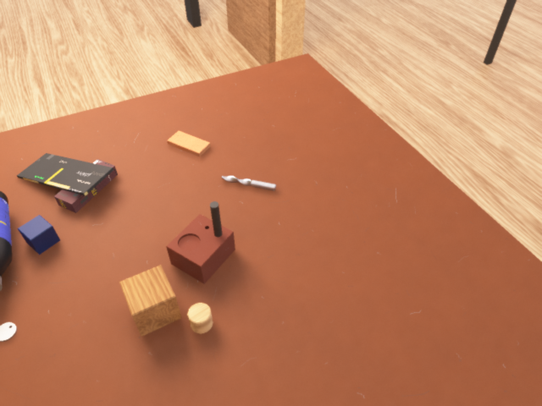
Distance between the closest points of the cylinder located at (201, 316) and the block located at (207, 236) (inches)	1.7
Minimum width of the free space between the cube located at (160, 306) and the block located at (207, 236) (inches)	1.1
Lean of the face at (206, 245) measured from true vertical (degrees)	90
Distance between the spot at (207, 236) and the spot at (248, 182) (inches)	5.7
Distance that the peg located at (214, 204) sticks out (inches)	2.2
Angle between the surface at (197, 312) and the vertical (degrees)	90
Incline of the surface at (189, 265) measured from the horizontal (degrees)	89
